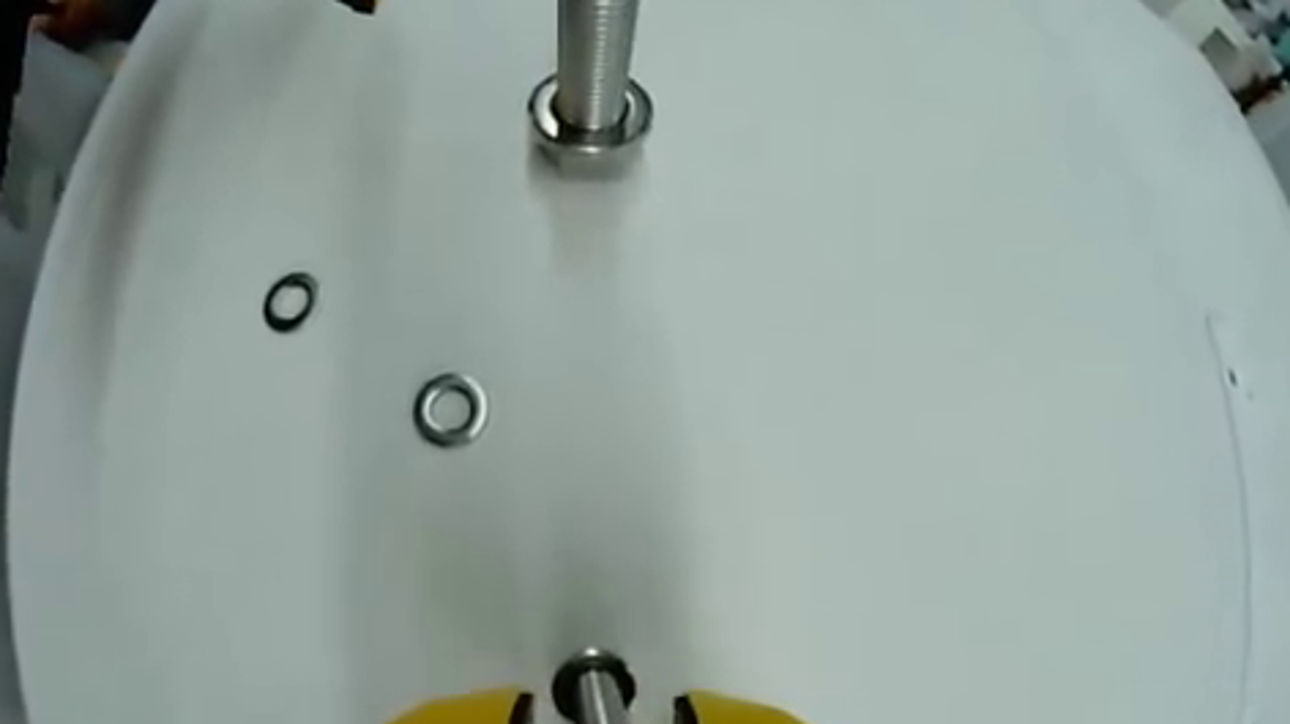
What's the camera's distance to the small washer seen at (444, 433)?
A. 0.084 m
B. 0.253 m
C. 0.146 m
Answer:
C
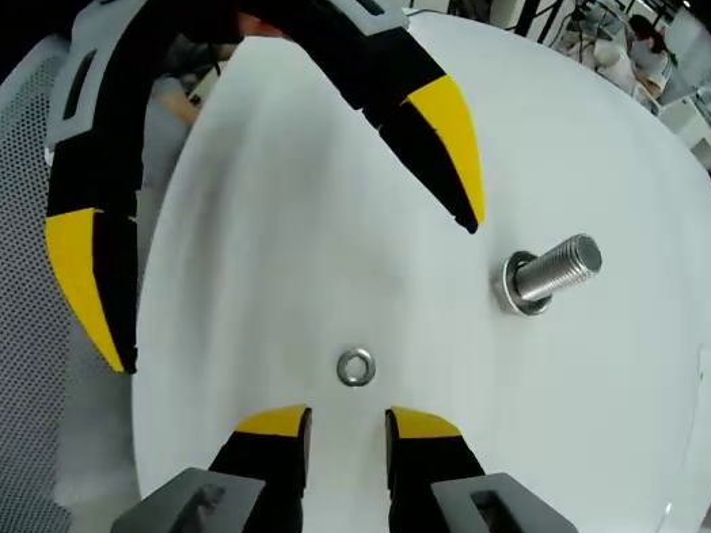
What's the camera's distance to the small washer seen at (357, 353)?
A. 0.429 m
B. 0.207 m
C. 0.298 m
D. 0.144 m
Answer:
D
